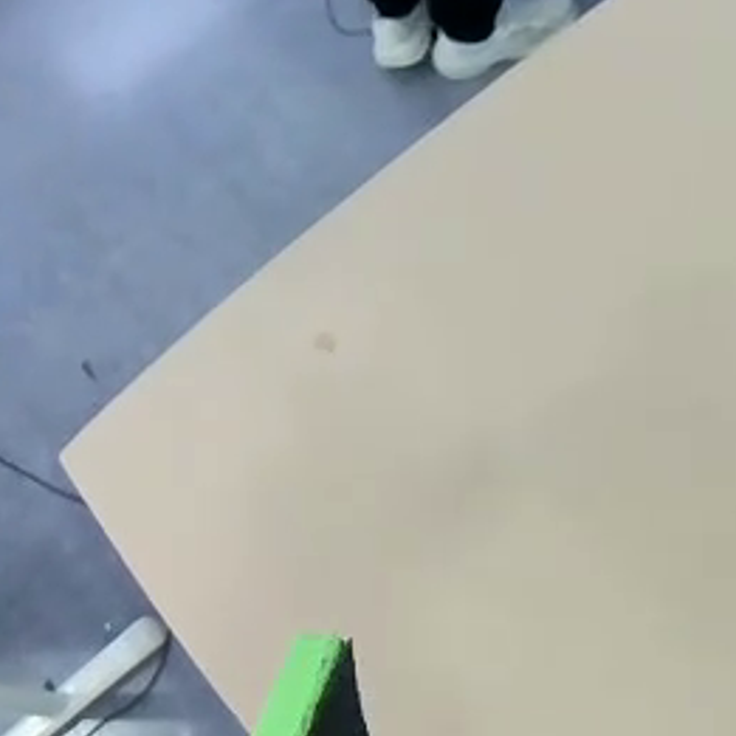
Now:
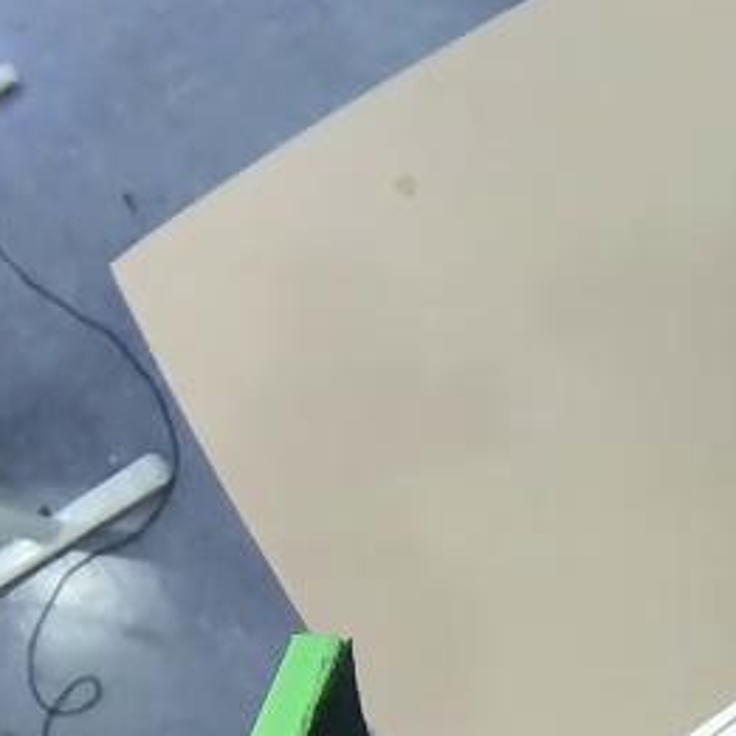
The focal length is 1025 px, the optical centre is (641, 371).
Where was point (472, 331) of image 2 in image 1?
[410, 477]
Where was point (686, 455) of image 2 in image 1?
[634, 570]
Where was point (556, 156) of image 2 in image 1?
[469, 291]
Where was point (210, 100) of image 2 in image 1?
[152, 259]
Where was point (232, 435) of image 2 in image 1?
[196, 609]
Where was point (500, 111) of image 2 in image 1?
[409, 254]
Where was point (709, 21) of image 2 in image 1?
[601, 131]
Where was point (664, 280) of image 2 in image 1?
[589, 400]
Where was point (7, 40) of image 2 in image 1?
out of view
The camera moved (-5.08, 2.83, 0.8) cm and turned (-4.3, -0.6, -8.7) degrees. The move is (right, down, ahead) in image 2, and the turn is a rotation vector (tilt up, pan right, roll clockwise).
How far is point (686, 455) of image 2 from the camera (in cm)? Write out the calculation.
Match in image 1: (634, 570)
Lens distortion: small
Without the rotation = (634, 570) rotated by (4.3, 0.6, 8.7) degrees = (621, 489)
Disparity in x = 621 − 686 = -65 px
Pixels from centre = 621 − 641 = -20 px
Depth = (focal length × move right − pixels from centre × move ahead) / disparity = (1025 × (-5.08) − (-20) × 0.8) / (-65) = (-5207 − (-16)) / (-65) = -5191 / (-65) = 79.9 cm
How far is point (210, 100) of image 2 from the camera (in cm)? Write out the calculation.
Match in image 1: (152, 259)
Lens distortion: too large to triangulate
Estimated depth ≈ 188.4 cm
